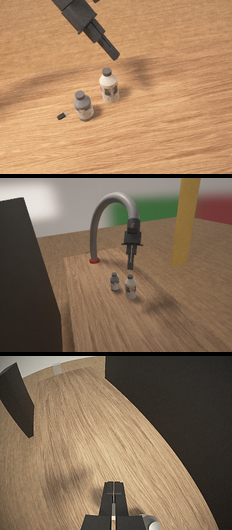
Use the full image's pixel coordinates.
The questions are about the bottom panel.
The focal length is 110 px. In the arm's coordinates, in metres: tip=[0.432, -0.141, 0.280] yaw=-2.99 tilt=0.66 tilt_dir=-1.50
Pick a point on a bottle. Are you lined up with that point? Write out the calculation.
Bottle: pixel (151, 522)
Going straight down, the gripper lands at: (110, 495)
Offset right in the image: about 0.094 m
Offset up in the image: about -0.082 m
Image right, in the arm's axes = (cos(yaw), sin(yaw)) = (cos(-2.99), sin(-2.99)) = (-0.989, -0.151)
Image up, in the arm's axes = (-sin(yaw), cos(yaw)) = (0.151, -0.989)
Move = offset right * image right + offset up * image up = 0.094 * (-0.989, -0.151) + (-0.082) * (0.151, -0.989) = (-0.105, 0.067) m
Target = tip + move = (0.432, -0.141) + (-0.105, 0.067) = (0.327, -0.074) m
Distance to move = sqrt((-0.105)^2 + 0.067^2) = 0.125 m
Lined up (within 0.02 m)? 0.125 >= 0.02, so no
